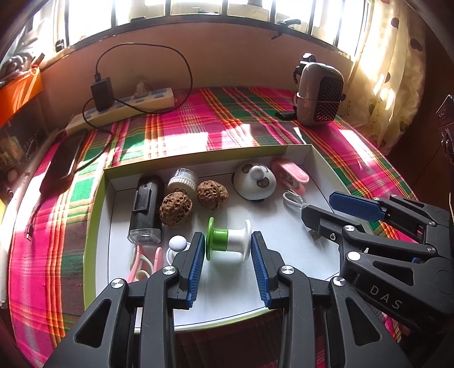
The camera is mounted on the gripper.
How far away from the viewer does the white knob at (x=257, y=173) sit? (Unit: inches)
Roughly 6.6 inches from the viewpoint.
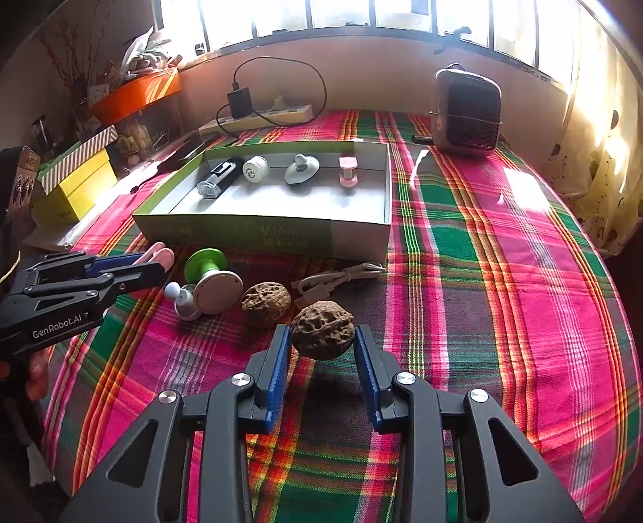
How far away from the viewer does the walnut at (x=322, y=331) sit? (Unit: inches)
Roughly 4.3 inches from the viewpoint.
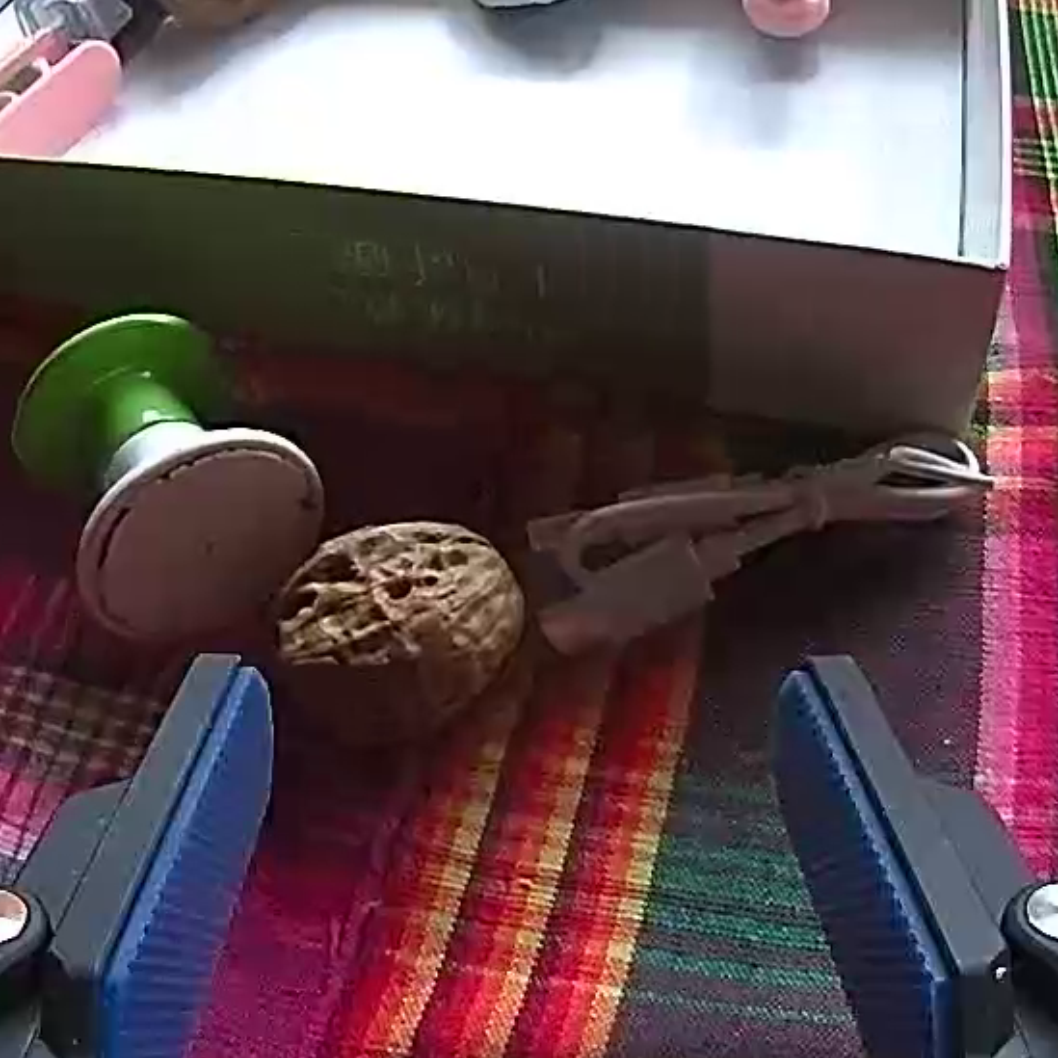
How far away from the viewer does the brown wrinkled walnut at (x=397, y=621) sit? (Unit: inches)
Roughly 5.0 inches from the viewpoint.
